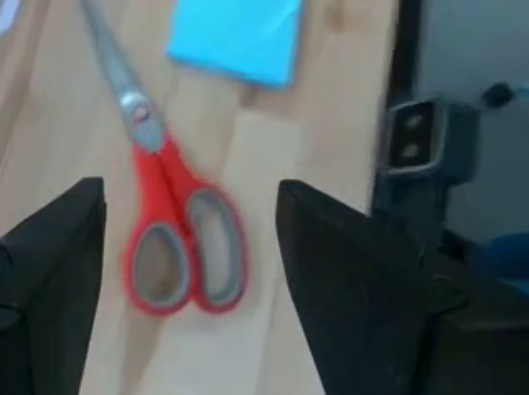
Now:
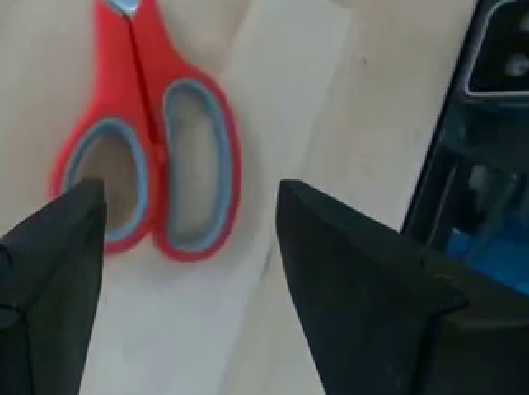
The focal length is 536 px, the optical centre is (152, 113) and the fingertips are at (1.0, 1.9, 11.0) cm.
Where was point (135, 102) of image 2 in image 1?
[170, 210]
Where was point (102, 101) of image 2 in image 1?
[148, 212]
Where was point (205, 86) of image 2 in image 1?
[213, 191]
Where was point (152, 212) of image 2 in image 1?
[191, 282]
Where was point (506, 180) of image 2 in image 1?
[420, 222]
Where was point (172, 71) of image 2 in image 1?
[190, 185]
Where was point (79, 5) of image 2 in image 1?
[123, 150]
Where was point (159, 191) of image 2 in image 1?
[194, 267]
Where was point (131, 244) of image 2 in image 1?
[180, 306]
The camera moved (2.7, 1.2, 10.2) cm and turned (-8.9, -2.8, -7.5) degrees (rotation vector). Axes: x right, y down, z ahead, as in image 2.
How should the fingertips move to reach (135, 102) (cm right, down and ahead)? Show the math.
Match in image 1: (170, 210)
Lens distortion: small
With the camera's turn undone = (170, 210) rotated by (8.9, 2.8, 7.5) degrees = (189, 129)
Parallax in x = 189 - 135 = 54 px
Pixels from centre = 189 - 152 = 37 px
Depth = (focal length × move right - pixels from centre × move ahead) / parallax = (536 × 2.7 - 37 × 10.2) / 54 = (1447.2 - 377.4) / 54 = 1069.8 / 54 = 19.8 cm
Right of the camera = (x - centre x) × depth / focal length = (135 - 152) × 19.8 / 536 = -0.6 cm
Down from the camera = (y - centre y) × depth / focal length = (102 - 113) × 19.8 / 536 = -0.4 cm
Offset = (right, down, depth) - fingertips = (-0.6, -0.4, 19.8) - (1.0, 1.9, 11.0) = (-1.6, -2.3, 8.8) cm
Would the fingertips close on that exact spot? no
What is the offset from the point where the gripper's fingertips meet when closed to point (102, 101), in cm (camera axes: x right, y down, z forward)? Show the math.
Match in image 1: (148, 212)
Lens distortion: small
With the camera's turn undone = (148, 212) rotated by (8.9, 2.8, 7.5) degrees = (167, 128)
Parallax in x = 167 - 102 = 65 px
Pixels from centre = 167 - 152 = 15 px
Depth = (focal length × move right - pixels from centre × move ahead) / parallax = (536 × 2.7 - 15 × 10.2) / 65 = (1447.2 - 153) / 65 = 1294.2 / 65 = 19.9 cm
Right of the camera = (x - centre x) × depth / focal length = (102 - 152) × 19.9 / 536 = -1.9 cm
Down from the camera = (y - centre y) × depth / focal length = (101 - 113) × 19.9 / 536 = -0.4 cm
Offset = (right, down, depth) - fingertips = (-1.9, -0.4, 19.9) - (1.0, 1.9, 11.0) = (-2.9, -2.3, 8.9) cm
Would the fingertips close on that exact spot? no
